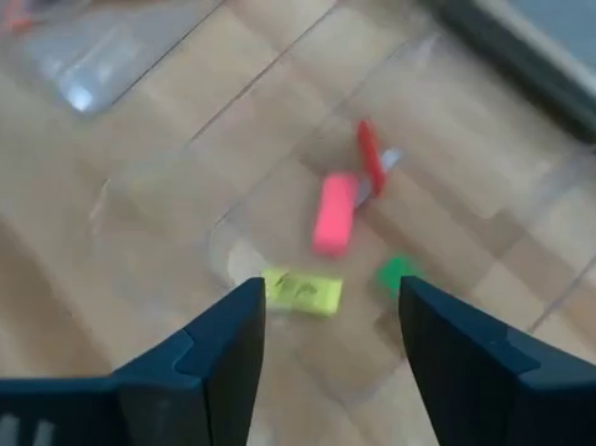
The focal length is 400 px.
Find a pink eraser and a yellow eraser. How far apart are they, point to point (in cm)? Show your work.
Pink eraser: at (335, 215), depth ≈ 25.9 cm
Yellow eraser: at (304, 292), depth ≈ 25.0 cm
Difference across the image ≈ 5.2 cm
Depth difference = 25.9 − 25.0 = 0.9 cm
Total distance = √(difference across the image² + depth difference²) = √(5.2² + 0.9²) = 5.3 cm
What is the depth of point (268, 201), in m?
0.270
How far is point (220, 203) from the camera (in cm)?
27.2
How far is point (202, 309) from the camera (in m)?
0.259
